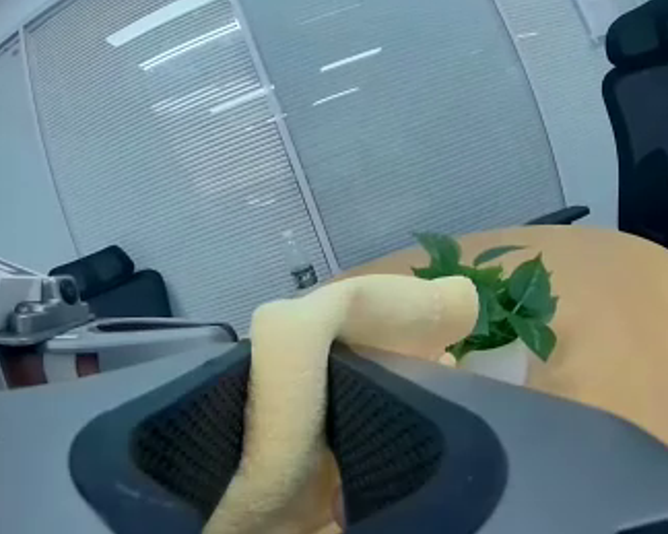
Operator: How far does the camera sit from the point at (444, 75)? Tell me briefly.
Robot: 112.3 centimetres or so.
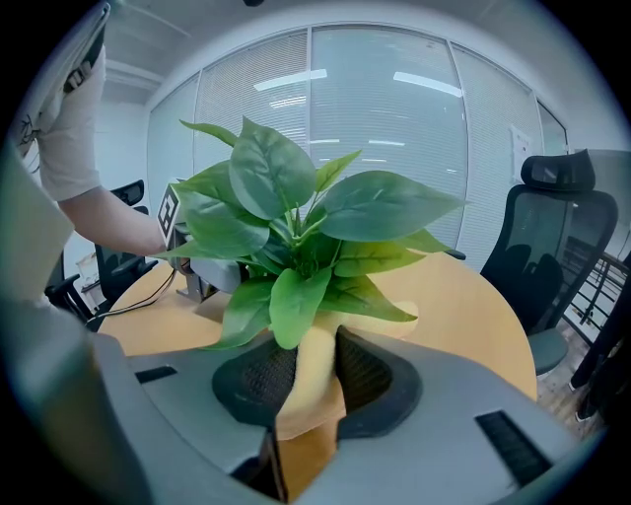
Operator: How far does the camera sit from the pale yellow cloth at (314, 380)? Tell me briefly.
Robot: 8.6 centimetres or so.
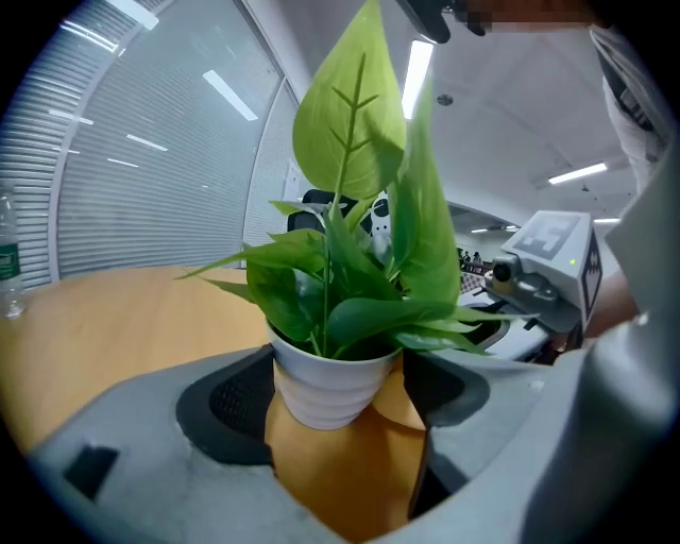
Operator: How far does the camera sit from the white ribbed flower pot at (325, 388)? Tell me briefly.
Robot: 6.8 centimetres or so.
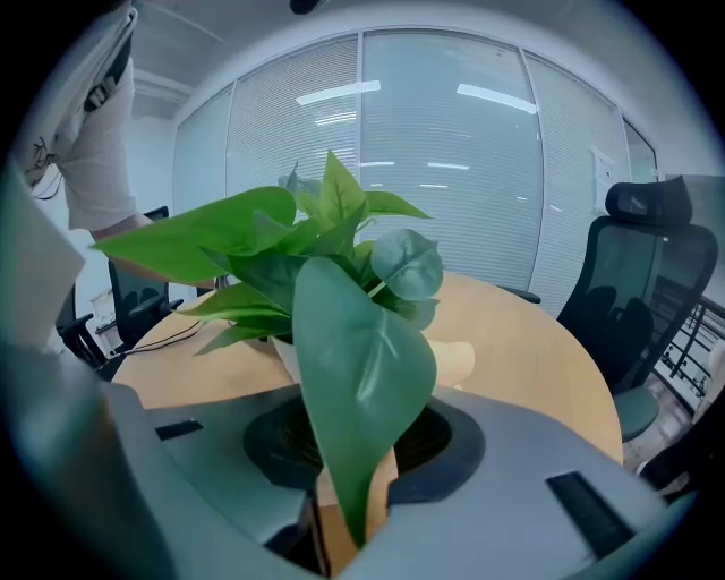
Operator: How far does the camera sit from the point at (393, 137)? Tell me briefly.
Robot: 76.5 centimetres or so.
